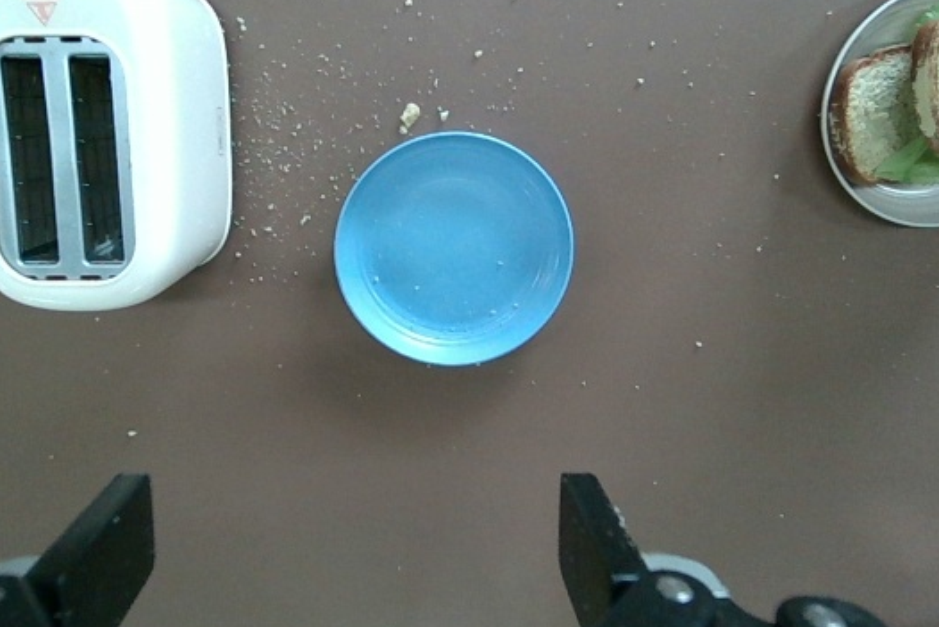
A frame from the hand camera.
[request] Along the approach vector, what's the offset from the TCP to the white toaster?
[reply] 271 mm.
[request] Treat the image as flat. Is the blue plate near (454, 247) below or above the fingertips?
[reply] Above.
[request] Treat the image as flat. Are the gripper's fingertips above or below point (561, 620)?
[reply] Above.
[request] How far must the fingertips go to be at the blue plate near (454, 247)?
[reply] 432 mm.
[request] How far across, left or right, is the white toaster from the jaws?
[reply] Left by 180 mm.
